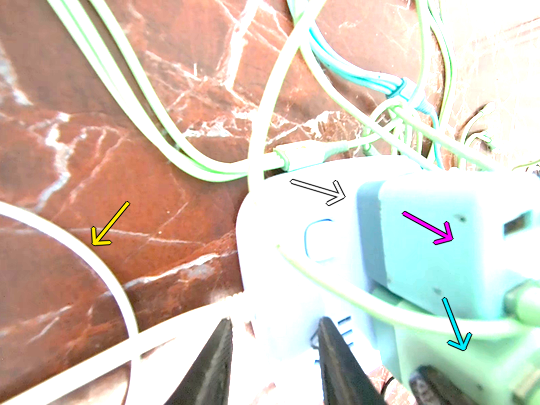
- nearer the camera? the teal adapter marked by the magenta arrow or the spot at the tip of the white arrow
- The teal adapter marked by the magenta arrow
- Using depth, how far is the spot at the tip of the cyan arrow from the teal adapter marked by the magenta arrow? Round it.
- 3 centimeters
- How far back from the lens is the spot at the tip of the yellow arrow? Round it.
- 8 centimeters
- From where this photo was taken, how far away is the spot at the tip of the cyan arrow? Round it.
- 7 centimeters
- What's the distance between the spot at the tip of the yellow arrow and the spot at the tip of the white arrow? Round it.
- 9 centimeters
